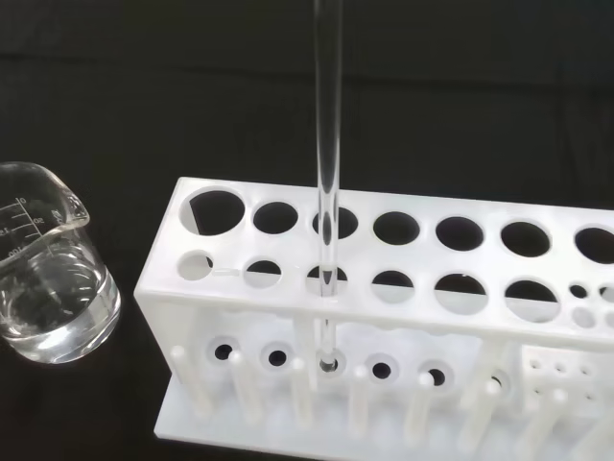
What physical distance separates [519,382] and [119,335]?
22.0cm

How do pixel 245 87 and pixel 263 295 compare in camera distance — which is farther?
pixel 245 87

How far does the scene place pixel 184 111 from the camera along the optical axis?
1.516ft

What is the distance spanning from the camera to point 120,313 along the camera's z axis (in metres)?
0.346

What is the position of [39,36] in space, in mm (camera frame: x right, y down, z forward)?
(-244, -176, 535)

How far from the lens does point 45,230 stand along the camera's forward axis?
33.0 cm

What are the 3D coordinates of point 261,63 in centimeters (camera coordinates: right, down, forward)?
(-4.1, -14.2, 49.8)

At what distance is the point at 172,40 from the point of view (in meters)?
0.523

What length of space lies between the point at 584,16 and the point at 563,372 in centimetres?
36.0

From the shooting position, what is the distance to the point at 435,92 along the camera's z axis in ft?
1.522

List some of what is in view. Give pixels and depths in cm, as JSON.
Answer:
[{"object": "rod", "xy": [327, 163], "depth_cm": 21.8}]

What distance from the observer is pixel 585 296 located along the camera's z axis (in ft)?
0.810

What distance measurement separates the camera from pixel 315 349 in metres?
0.265

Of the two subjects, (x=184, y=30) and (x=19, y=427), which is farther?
(x=184, y=30)

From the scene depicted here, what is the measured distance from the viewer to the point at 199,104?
46.7 centimetres

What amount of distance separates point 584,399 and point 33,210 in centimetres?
29.9

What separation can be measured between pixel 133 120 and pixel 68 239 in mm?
176

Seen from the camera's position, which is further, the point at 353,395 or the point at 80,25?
the point at 80,25
